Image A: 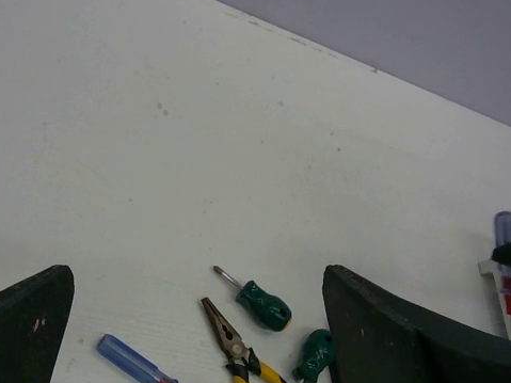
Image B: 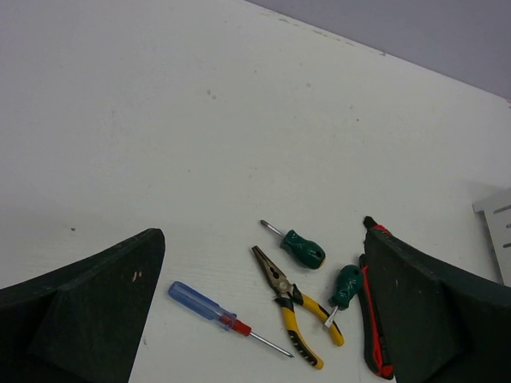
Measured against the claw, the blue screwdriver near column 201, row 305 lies left.
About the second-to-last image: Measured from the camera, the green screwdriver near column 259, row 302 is 42.7cm away.
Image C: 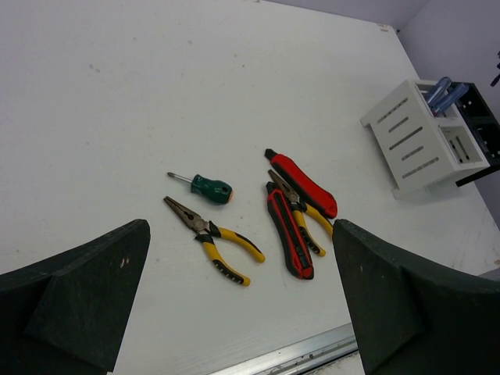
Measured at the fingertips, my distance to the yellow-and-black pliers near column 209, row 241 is 27.4cm.
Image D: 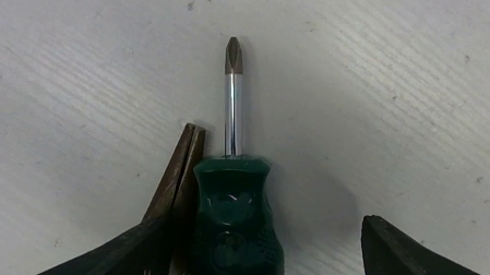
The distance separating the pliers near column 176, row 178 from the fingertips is 3.5cm.
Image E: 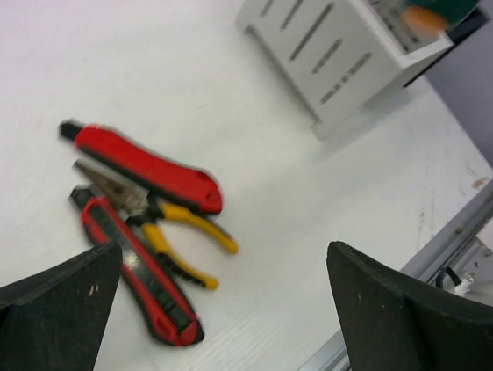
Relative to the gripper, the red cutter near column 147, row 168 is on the left.
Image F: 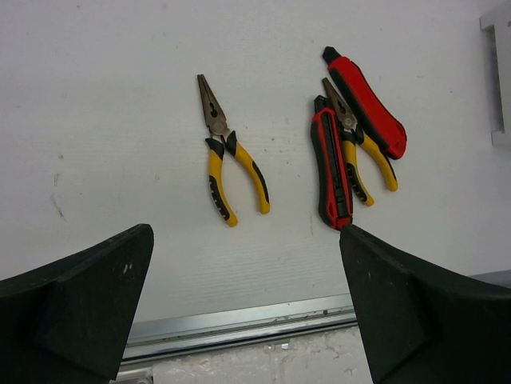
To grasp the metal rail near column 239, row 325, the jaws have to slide left.
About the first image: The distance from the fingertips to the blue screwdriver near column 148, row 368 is 25.4cm.
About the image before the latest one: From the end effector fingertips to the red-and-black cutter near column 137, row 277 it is 14.5cm.
